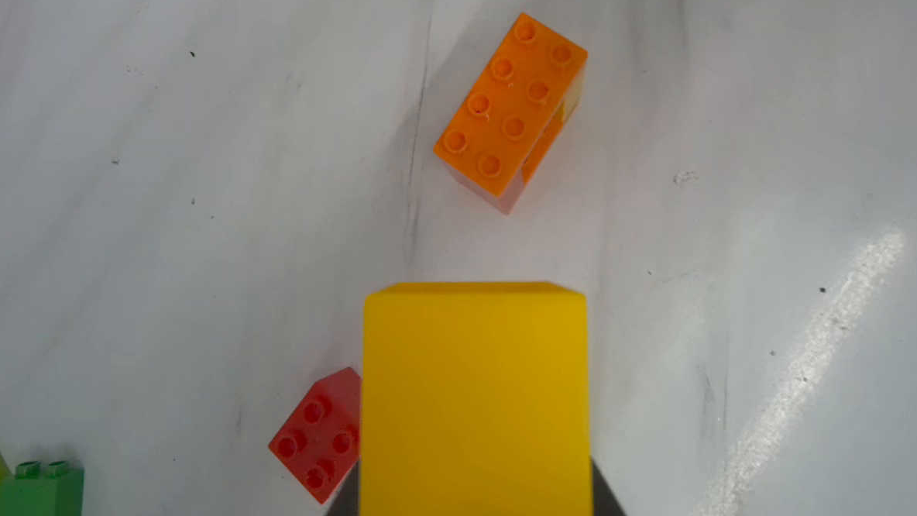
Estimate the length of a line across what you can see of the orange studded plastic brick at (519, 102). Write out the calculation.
Physical span ≈ 6.3 cm
Opposite edges: (469, 181), (563, 36)
Apparent span = √((563 - 469)² + (181 - 36)²) = 173 px
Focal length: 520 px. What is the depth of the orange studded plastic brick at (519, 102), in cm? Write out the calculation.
Distance = focal length × physical span / apparent span = 520 × 6.3 / 173 = 18.9 cm
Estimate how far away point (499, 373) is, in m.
0.071
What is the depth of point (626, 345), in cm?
23.6
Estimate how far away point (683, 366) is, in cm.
23.2
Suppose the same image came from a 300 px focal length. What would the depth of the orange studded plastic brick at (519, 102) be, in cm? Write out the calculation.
Distance = focal length × physical span / apparent span = 300 × 6.3 / 173 = 10.9 cm
